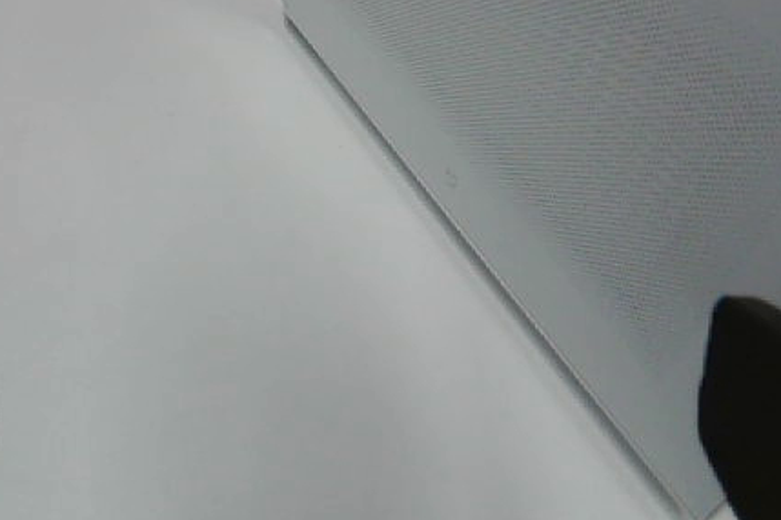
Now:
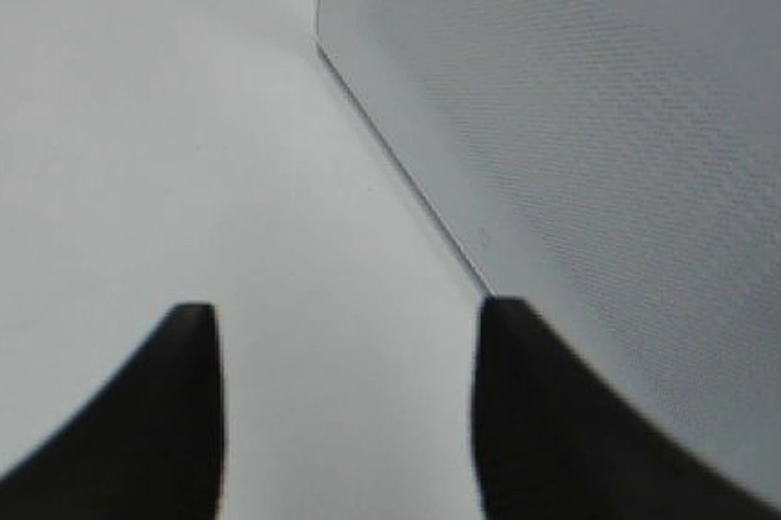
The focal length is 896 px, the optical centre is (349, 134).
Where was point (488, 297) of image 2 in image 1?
[464, 241]
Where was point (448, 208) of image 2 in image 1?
[419, 160]
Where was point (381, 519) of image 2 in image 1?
[363, 453]
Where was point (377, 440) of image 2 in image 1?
[357, 380]
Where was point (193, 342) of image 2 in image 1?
on the gripper
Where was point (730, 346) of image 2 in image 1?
[690, 244]
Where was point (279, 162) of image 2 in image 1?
[252, 127]
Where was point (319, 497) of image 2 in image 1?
[301, 435]
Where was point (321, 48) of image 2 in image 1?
[288, 16]
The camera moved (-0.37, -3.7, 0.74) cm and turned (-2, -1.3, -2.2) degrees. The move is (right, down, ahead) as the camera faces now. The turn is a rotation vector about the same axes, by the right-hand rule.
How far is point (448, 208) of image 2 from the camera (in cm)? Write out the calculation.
In image 1: (419, 160)
Lens distortion: small
Corrected for the turn = (419, 160) rotated by (2, 1.3, 2.2) degrees = (439, 132)
Parallax in y = 132 − 208 = -76 px
Pixels from centre = 132 − 134 = -2 px
Depth = (focal length × move down − pixels from centre × move ahead) ÷ parallax = (896 × (-3.7) − (-2) × 0.74) ÷ (-76) = (-3315.2 − (-1.48)) ÷ (-76) = -3313.72 ÷ (-76) = 43.6 cm
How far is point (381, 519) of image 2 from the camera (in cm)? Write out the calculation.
In image 1: (363, 453)
Lens distortion: small
Corrected for the turn = (363, 453) rotated by (2, 1.3, 2.2) degrees = (372, 419)
Parallax in y = 419 − 519 = -100 px
Pixels from centre = 419 − 134 = 285 px
Depth = (focal length × move down − pixels from centre × move ahead) ÷ parallax = (896 × (-3.7) − 285 × 0.74) ÷ (-100) = (-3315.2 − 210.9) ÷ (-100) = -3526.1 ÷ (-100) = 35.3 cm
